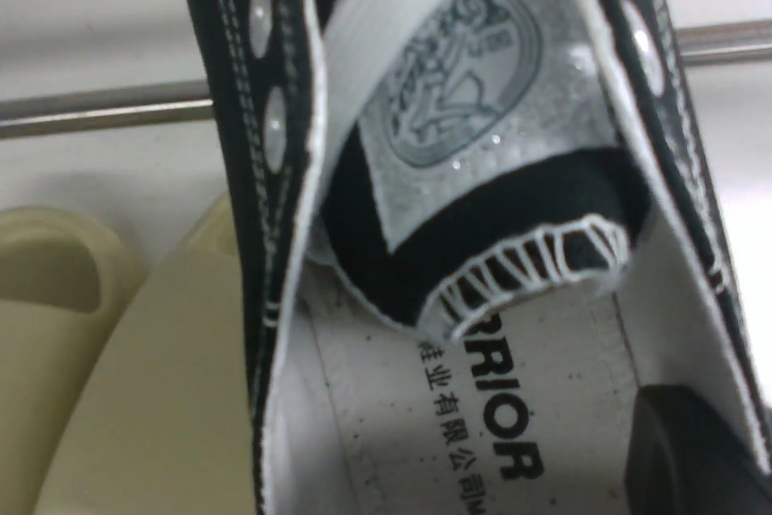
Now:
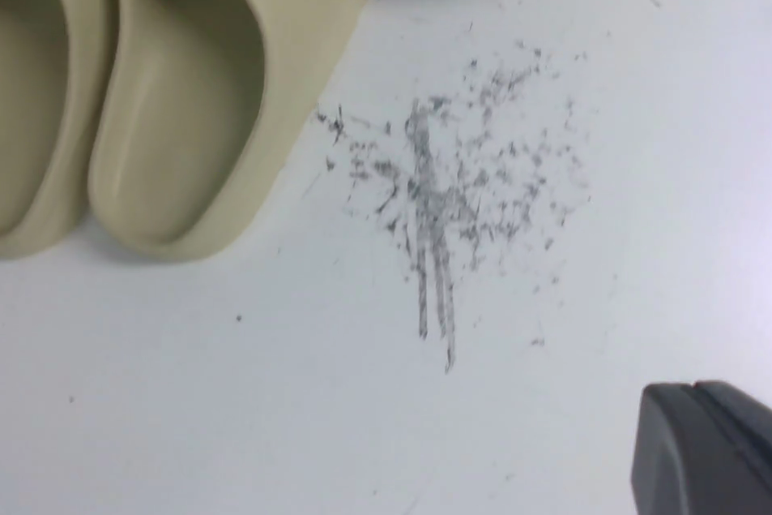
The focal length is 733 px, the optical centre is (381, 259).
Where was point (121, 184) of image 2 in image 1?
out of view
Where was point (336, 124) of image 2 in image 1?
out of view
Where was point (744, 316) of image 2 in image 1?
out of view
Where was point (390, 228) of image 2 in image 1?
out of view
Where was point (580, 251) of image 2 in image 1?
out of view
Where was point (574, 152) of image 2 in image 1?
out of view
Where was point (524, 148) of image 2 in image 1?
out of view
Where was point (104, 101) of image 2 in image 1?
out of view
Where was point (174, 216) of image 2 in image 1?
out of view
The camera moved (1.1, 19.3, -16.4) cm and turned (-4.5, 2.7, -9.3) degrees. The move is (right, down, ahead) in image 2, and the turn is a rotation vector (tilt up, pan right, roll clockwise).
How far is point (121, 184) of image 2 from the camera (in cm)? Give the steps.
Same point in image 1: out of view, so can't triangulate
Depth ~ 40.2 cm
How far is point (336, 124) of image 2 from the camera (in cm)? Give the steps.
Same point in image 1: out of view, so can't triangulate
Depth ~ 41.4 cm
